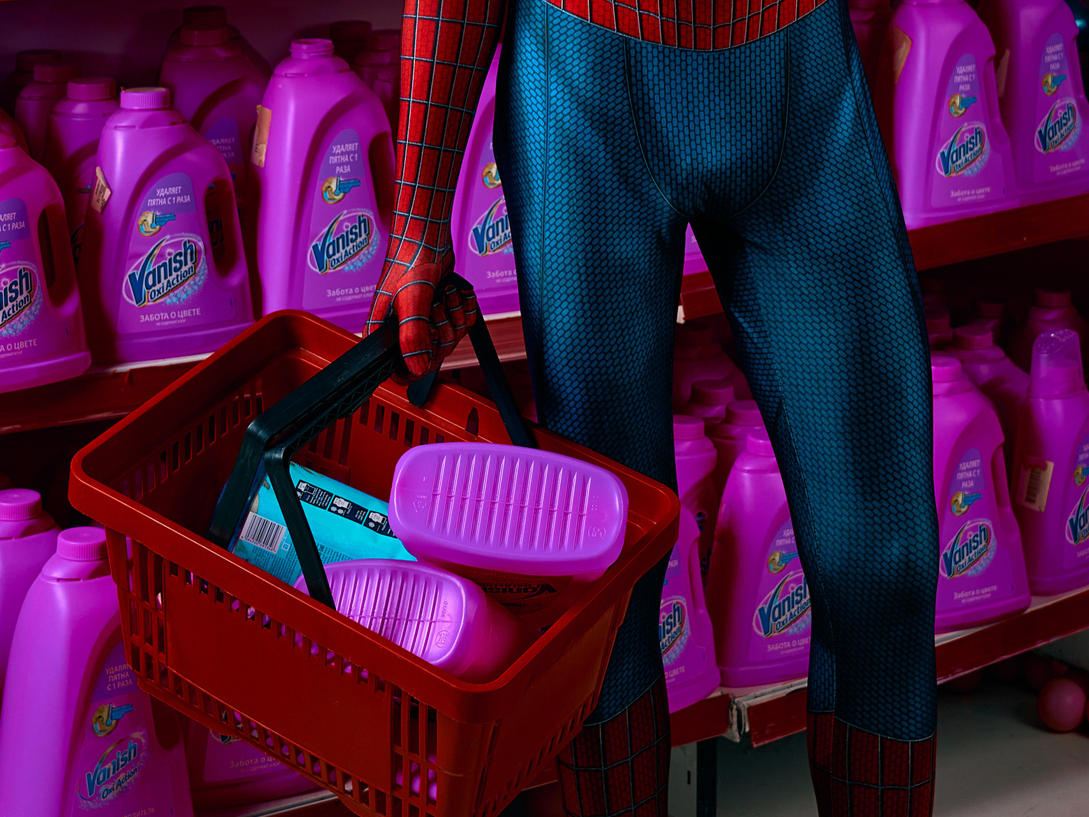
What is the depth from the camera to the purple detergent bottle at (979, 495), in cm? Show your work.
Opposite edges: (948, 354), (952, 629)
Actual size across the view: about 32.0 cm
Size in the image = sqrt((952 - 948)^2 + (629 - 354)^2) = 275 px
Focal length: about 2370 px
Distance from the camera = focal length * actual size / size in the image = 2370 * 32.0 / 275 = 275.8 cm
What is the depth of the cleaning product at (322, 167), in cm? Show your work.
Opposite edges: (322, 37), (322, 318)
Actual size across the view: about 28.7 cm
Size in the image = 318 - 37 = 281 px
Distance from the camera = focal length * actual size / size in the image = 2370 * 28.7 / 281 = 242.1 cm
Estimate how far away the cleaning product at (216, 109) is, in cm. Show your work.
Opposite edges: (192, 7), (253, 258)
Actual size across the view: about 27.1 cm
Size in the image = sqrt((253 - 192)^2 + (258 - 7)^2) = 258 px
Distance from the camera = focal length * actual size / size in the image = 2370 * 27.1 / 258 = 248.9 cm
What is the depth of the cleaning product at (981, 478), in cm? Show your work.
Opposite edges: (951, 356), (955, 628)
Actual size across the view: about 31.6 cm
Size in the image = sqrt((955 - 951)^2 + (628 - 356)^2) = 272 px
Distance from the camera = focal length * actual size / size in the image = 2370 * 31.6 / 272 = 275.3 cm
